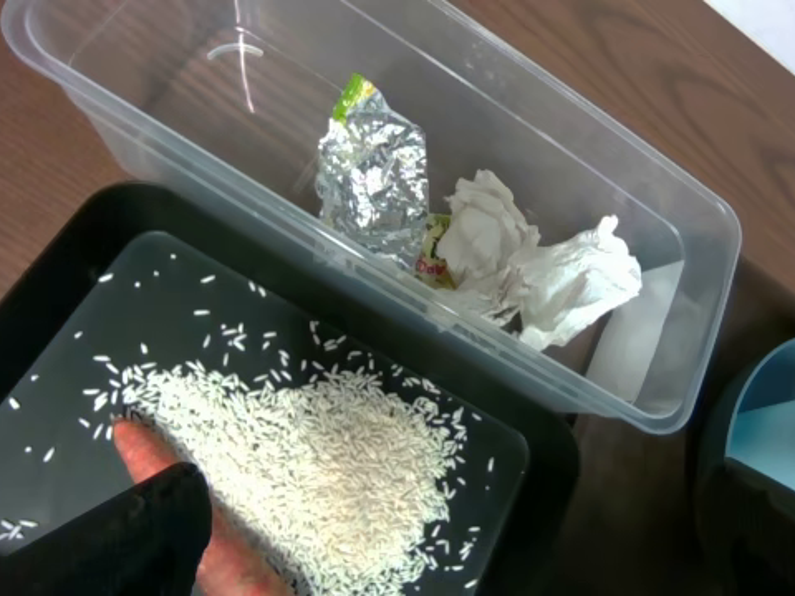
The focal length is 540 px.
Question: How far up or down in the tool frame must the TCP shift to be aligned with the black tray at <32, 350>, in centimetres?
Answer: Down 5.6 centimetres

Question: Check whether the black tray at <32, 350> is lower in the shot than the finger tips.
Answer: No

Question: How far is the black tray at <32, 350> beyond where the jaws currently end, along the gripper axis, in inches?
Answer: 5.4 inches

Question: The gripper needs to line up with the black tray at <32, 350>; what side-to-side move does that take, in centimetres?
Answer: Left 19.0 centimetres

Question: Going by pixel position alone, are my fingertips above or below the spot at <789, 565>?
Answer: Above

